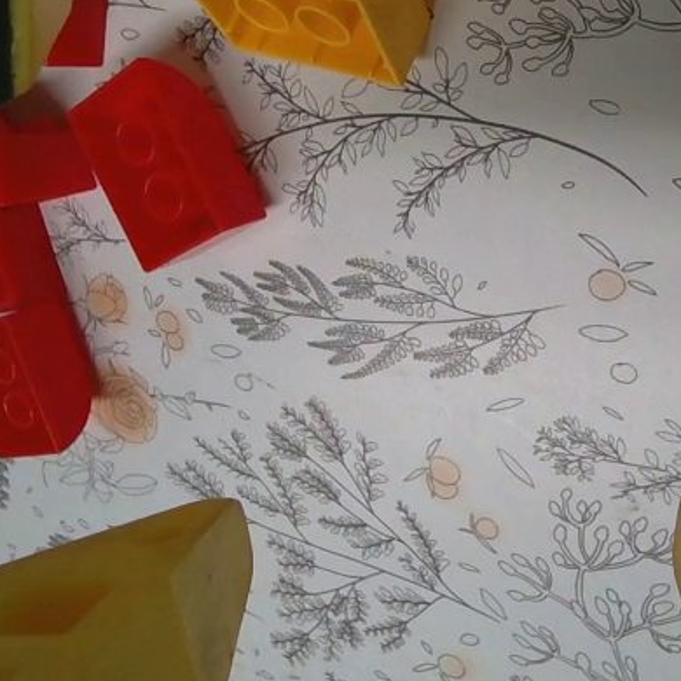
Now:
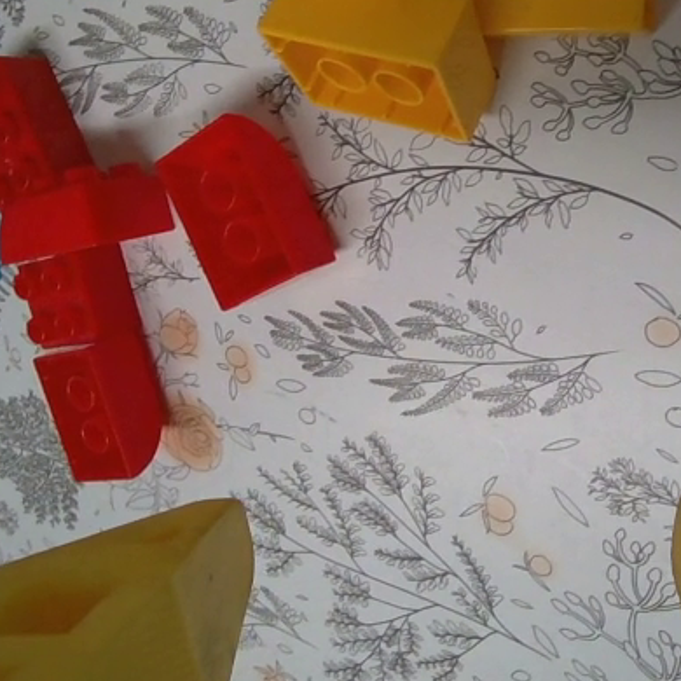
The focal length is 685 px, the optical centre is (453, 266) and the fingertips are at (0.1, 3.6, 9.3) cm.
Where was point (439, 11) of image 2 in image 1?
out of view
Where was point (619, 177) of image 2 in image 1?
[559, 122]
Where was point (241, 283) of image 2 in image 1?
[164, 243]
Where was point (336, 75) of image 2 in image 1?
[256, 14]
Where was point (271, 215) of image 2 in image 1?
[193, 168]
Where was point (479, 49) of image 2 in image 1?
out of view
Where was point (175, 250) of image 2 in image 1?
[98, 210]
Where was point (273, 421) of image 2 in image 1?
[208, 389]
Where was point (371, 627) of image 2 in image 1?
[317, 596]
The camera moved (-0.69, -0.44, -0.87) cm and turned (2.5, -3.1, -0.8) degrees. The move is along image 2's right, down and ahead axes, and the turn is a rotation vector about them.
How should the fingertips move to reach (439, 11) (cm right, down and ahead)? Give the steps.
Same point in image 1: out of view, so can't triangulate
Estimated depth ≈ 14.6 cm
Right of the camera = (x - centre x) × depth / focal length = (439 - 453) × 14.6 / 685 = -0.3 cm
Down from the camera = (y - centre y) × depth / focal length = (11 - 266) × 14.6 / 685 = -5.4 cm
From the fingertips = (right, down, depth) - fingertips = (-0.3, -5.4, 14.6) - (0.1, 3.6, 9.3) = (-0.4, -9.0, 5.3) cm
Between the fingers? no
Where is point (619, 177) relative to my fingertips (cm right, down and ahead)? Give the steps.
Same point in image 1: (559, 122)
Lens distortion: small
Corrected for the turn = (559, 122) rotated by (-2.5, 3.1, 0.8) degrees = (598, 153)
Disparity in y = 153 - 177 = -24 px
Pixels from centre = 153 - 266 = -113 px
Depth = (focal length × move down - pixels from centre × move ahead) / disparity = (685 × (-0.44) - (-113) × (-0.87)) / (-24) = (-301.4 - 98.31) / (-24) = -399.71 / (-24) = 16.7 cm
Right of the camera = (x - centre x) × depth / focal length = (619 - 453) × 16.7 / 685 = 4.0 cm
Down from the camera = (y - centre y) × depth / focal length = (177 - 266) × 16.7 / 685 = -2.2 cm
From the fingertips = (right, down, depth) - fingertips = (4.0, -2.2, 16.7) - (0.1, 3.6, 9.3) = (3.9, -5.8, 7.4) cm
Between the fingers? no
